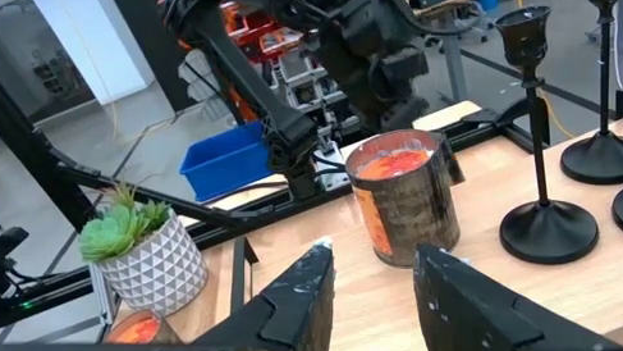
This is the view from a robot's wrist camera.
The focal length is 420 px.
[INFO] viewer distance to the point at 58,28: 470.9 centimetres.
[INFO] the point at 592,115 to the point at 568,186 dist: 226.2 centimetres.
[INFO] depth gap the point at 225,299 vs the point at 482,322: 55.3 centimetres.
